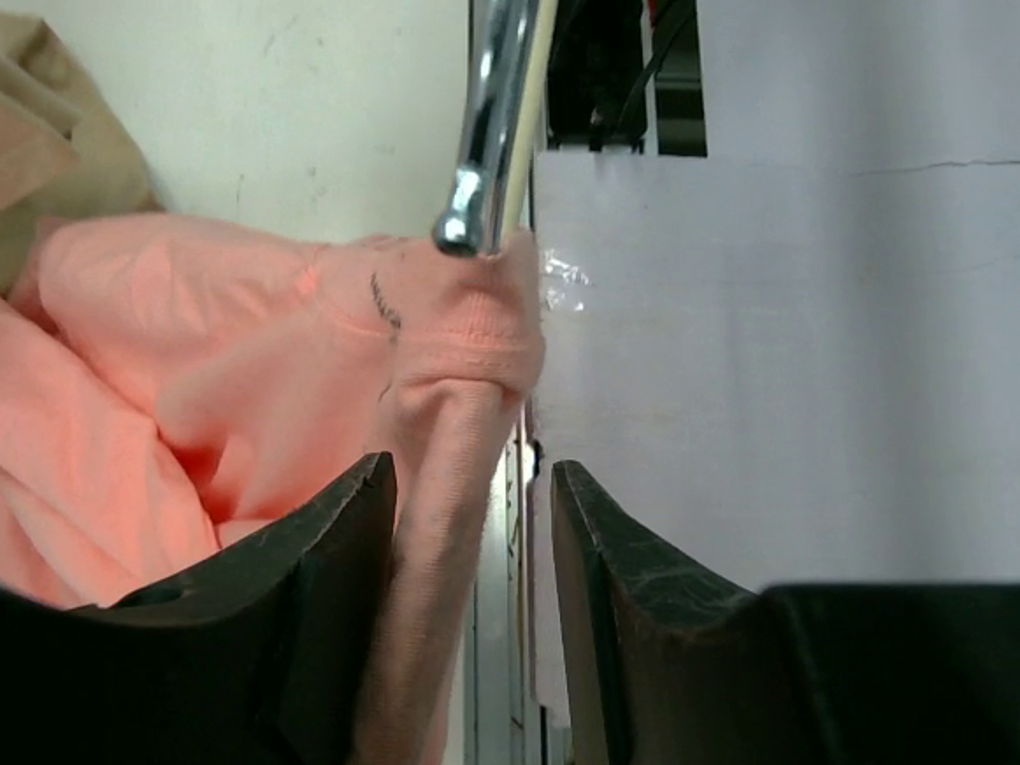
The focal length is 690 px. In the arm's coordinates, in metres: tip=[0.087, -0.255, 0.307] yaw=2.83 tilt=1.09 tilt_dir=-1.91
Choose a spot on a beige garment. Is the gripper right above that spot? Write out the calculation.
Beige garment: pixel (13, 111)
Where the gripper would land: (472, 475)
Gap right in the image ≈ -0.207 m
Gap up in the image ≈ 0.172 m
Image right, in the arm's axes = (cos(yaw), sin(yaw)) = (cos(2.83), sin(2.83)) = (-0.952, 0.307)
Image up, in the arm's axes = (-sin(yaw), cos(yaw)) = (-0.307, -0.952)
Move = gap right × image right + gap up × image up = -0.207 × (-0.952, 0.307) + 0.172 × (-0.307, -0.952) = (0.144, -0.227) m
Goal = tip + move = (0.087, -0.255) + (0.144, -0.227) = (0.231, -0.482) m
Distance to move = √(0.144² + (-0.227)²) = 0.269 m
Lined up (within 0.02 m)? 0.269 ≥ 0.02, so no
